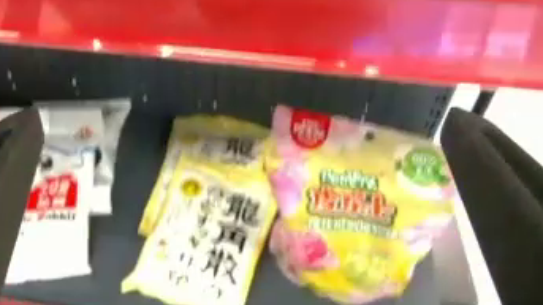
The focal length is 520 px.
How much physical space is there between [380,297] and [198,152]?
276 millimetres

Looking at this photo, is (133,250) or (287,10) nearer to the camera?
(287,10)

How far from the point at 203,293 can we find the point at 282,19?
1.311ft

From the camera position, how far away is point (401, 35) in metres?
0.219

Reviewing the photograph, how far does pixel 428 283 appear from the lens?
617 mm

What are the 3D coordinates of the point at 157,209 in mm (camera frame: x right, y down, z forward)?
(-138, 70, 618)

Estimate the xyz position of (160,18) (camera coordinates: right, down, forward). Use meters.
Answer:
(-0.047, -0.057, 0.215)

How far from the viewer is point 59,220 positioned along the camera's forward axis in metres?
0.573

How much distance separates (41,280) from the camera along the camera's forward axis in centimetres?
55.4

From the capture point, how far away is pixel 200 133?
0.697 meters

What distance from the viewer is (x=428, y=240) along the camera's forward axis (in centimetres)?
51.5

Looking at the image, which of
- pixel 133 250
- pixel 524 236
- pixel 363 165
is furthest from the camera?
pixel 133 250

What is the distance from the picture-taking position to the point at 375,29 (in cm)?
21.8

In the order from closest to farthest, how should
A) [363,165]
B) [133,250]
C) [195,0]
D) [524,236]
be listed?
[524,236] → [195,0] → [363,165] → [133,250]

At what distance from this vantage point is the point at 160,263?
561 millimetres

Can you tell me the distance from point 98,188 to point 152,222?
77 mm

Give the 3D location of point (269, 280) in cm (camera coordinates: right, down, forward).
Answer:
(-0.4, 14.4, 58.8)

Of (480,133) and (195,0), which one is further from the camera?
(195,0)

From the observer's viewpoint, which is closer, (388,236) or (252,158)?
(388,236)

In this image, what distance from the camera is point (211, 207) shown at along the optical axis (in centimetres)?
61.3

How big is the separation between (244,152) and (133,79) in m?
0.180

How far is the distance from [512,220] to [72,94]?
0.702 meters

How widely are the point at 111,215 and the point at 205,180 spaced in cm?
12.2
